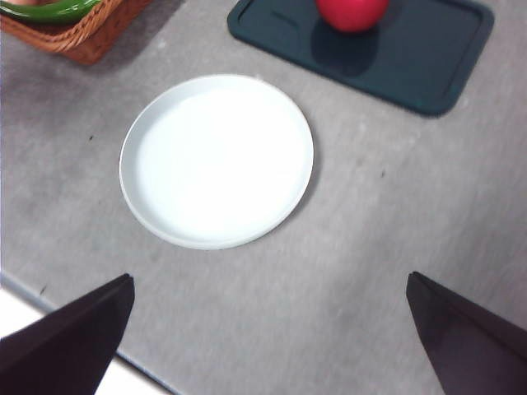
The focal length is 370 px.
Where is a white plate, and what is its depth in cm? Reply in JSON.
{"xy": [216, 160], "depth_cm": 36.7}
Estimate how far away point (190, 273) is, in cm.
33.1
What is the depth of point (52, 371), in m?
0.084
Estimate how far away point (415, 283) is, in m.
0.116
